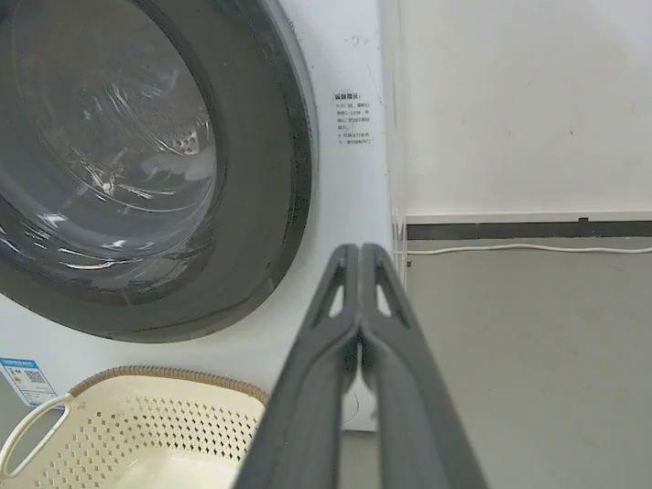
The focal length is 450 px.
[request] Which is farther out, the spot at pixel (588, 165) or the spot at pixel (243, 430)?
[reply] The farther one is the spot at pixel (588, 165).
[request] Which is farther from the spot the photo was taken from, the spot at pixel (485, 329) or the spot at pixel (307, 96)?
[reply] The spot at pixel (485, 329) lies farther out.
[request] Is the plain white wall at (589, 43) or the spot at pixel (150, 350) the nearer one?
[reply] The spot at pixel (150, 350) is nearer the lens.
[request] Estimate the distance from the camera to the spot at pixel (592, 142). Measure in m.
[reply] 0.889 meters.
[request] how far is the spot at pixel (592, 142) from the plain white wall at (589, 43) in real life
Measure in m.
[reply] My estimate is 0.197 meters.
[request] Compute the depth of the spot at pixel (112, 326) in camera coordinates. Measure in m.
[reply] It's roughly 0.542 meters from the lens.
